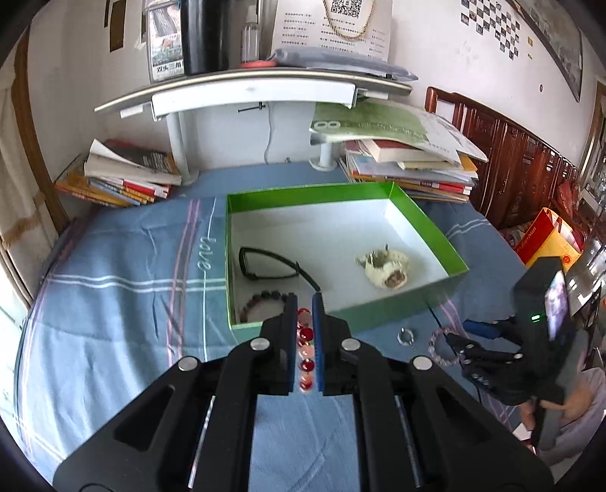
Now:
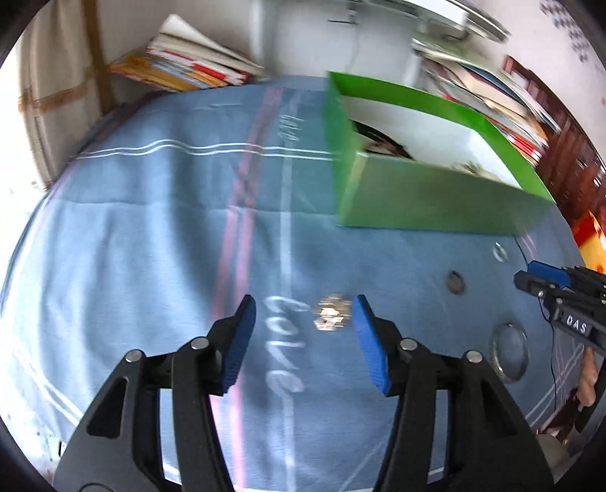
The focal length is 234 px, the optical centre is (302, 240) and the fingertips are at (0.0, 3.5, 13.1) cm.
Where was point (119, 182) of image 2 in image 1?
[87, 316]
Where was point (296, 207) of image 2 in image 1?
[212, 342]
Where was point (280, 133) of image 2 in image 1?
[199, 262]
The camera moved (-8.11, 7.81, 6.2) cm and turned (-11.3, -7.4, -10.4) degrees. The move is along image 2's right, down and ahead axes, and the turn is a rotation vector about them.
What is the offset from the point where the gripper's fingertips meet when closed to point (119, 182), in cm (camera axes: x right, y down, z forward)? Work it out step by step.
Match in image 1: (87, 316)
Lens distortion: too large to triangulate
Depth ~ 21.0 cm
Right of the camera ~ -22.0 cm
Down from the camera ~ -6.9 cm
Offset = (right, down, depth) - fingertips = (-22.0, -6.9, 21.0) - (0.0, 3.5, 13.1) = (-22.0, -10.4, 7.9) cm
Would closing now pinch that exact spot? no
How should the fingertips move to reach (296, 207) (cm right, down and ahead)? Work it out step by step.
Match in image 1: (212, 342)
Lens distortion: too large to triangulate
Depth ~ 20.2 cm
Right of the camera = (x - centre x) * depth / focal length = (296 - 302) * 20.2 / 234 = -0.5 cm
Down from the camera = (y - centre y) * depth / focal length = (207 - 240) * 20.2 / 234 = -2.8 cm
Offset = (right, down, depth) - fingertips = (-0.5, -2.8, 20.2) - (0.0, 3.5, 13.1) = (-0.5, -6.3, 7.1) cm
Would closing now pinch that exact spot? no
